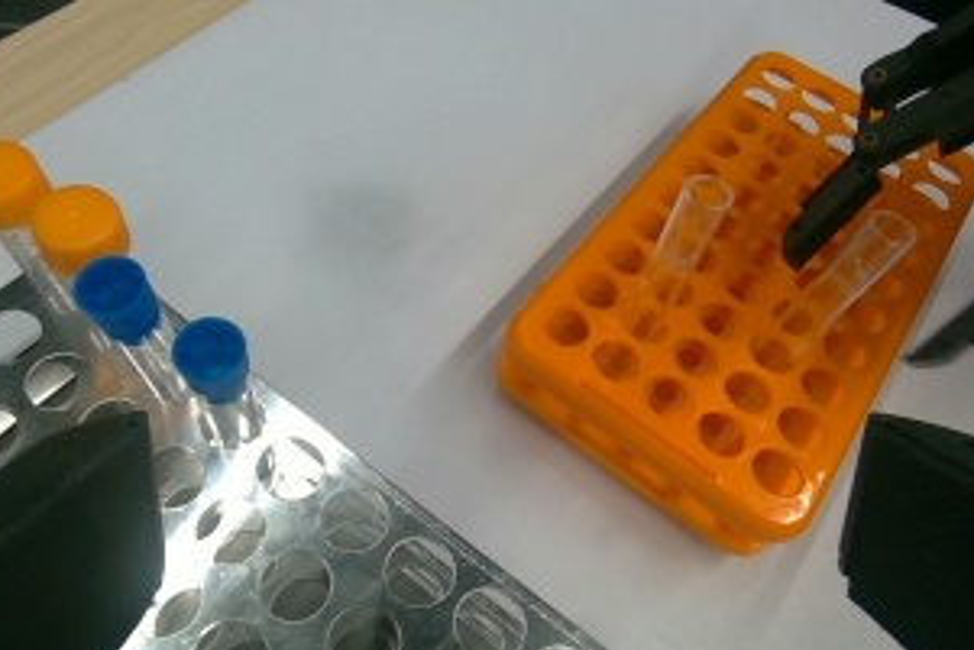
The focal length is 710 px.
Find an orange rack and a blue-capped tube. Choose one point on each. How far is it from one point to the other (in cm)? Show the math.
Orange rack: at (719, 422), depth ≈ 25.5 cm
Blue-capped tube: at (211, 341), depth ≈ 16.0 cm
Difference across the image ≈ 15.6 cm
Depth difference = 25.5 - 16.0 = 9.5 cm
Total distance = √(difference across the image² + depth difference²) = √(15.6² + 9.5²) = 18.3 cm
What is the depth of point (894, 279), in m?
0.294
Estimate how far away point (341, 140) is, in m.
0.364
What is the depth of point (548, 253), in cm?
34.2
